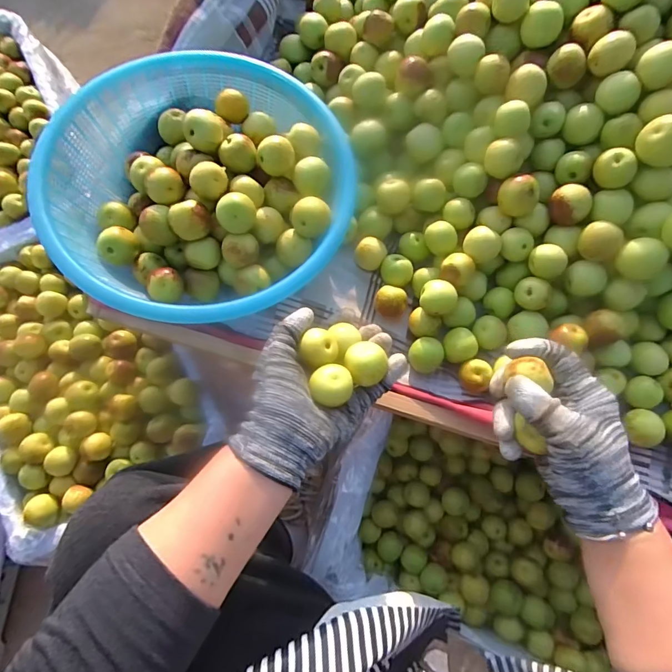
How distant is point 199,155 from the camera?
0.398 meters

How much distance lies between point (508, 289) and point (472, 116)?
172mm

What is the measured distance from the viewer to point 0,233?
57.9 cm

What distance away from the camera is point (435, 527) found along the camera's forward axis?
0.544 metres

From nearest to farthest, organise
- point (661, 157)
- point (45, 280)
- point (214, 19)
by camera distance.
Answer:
point (661, 157) < point (214, 19) < point (45, 280)

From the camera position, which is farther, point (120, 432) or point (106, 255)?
point (120, 432)

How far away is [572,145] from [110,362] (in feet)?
1.851

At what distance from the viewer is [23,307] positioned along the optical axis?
0.559 m

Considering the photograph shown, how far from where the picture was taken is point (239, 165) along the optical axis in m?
0.402

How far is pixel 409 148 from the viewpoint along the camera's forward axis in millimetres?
436

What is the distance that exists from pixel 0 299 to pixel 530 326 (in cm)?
65.7

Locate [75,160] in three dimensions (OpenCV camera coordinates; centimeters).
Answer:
(-24.2, -16.3, 39.0)

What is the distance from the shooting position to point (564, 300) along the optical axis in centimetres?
40.6

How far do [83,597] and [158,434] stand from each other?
0.961 ft

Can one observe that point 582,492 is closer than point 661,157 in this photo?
Yes

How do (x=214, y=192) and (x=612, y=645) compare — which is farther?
(x=214, y=192)

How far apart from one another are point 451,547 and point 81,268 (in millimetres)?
511

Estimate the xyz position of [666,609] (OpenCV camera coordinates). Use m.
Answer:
(0.193, 0.159, 0.244)

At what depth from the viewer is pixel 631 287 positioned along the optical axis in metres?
0.373

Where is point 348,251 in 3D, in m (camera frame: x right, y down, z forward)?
(0.013, -0.089, 0.444)

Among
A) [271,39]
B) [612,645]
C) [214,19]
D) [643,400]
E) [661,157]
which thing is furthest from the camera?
[271,39]

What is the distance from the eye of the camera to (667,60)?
0.339 m

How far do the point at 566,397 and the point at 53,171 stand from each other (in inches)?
18.01
